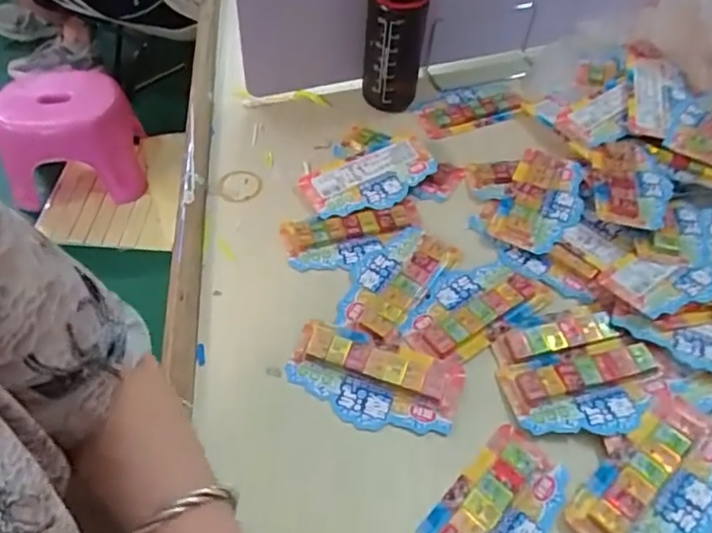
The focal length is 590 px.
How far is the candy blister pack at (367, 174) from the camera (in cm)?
64.9
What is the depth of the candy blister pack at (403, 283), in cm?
57.4
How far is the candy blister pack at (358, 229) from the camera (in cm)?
60.5
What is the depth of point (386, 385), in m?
0.496
